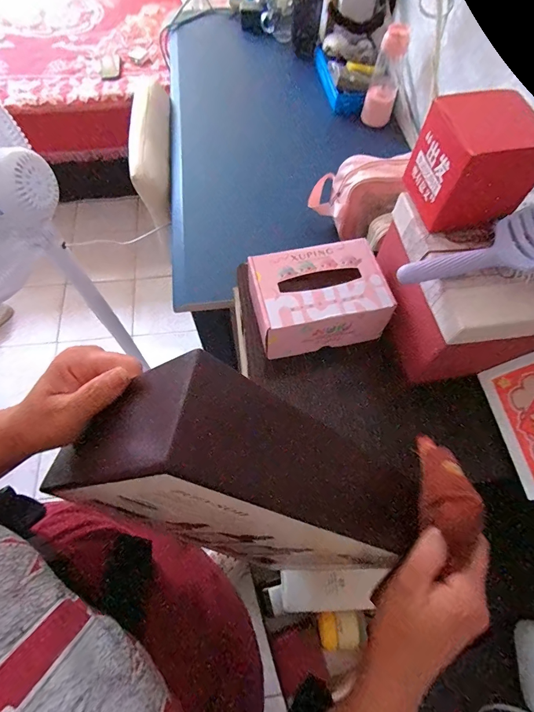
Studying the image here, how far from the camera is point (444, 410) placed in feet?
1.868

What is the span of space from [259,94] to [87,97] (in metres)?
0.921

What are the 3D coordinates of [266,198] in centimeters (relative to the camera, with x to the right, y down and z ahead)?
(-0.3, -53.0, 121.0)

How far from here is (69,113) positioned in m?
1.602

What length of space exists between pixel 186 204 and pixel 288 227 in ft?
1.144

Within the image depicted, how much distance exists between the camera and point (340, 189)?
0.698m

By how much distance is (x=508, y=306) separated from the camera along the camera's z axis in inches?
15.97

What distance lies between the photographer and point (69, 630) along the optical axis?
184 mm

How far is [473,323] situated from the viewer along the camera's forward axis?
398mm

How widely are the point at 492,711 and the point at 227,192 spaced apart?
133.6cm

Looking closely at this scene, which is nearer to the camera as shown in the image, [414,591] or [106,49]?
[414,591]

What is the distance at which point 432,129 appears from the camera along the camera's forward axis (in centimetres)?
41.0

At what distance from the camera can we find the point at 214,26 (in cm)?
131.7

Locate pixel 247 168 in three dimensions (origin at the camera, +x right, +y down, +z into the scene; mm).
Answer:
(-64, -621, 1185)

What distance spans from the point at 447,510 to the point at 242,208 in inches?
45.88

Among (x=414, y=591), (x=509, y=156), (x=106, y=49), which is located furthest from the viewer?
(x=106, y=49)

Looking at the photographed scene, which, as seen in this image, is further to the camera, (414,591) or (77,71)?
(77,71)

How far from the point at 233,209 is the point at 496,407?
1021 mm

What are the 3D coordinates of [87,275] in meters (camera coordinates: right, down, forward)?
(-0.904, -0.403, 1.803)

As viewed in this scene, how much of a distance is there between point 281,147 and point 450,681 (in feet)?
4.315

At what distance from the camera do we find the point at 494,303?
0.408m

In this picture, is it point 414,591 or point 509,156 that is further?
point 509,156

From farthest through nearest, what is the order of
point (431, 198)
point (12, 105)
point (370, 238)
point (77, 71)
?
point (77, 71), point (12, 105), point (370, 238), point (431, 198)
